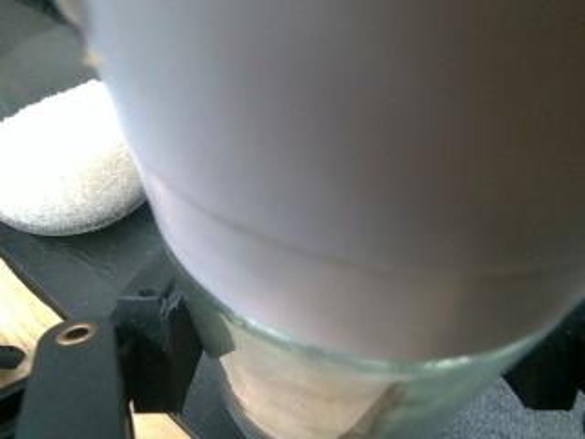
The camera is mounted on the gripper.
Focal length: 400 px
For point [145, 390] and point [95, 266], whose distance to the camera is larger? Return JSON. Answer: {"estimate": "point [95, 266]"}
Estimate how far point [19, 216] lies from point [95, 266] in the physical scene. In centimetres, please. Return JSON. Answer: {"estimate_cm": 3.6}
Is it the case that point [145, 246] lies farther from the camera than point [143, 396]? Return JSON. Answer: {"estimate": true}
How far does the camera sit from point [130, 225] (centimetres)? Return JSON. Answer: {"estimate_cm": 17.8}
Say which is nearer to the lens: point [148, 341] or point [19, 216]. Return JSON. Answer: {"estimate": "point [148, 341]"}
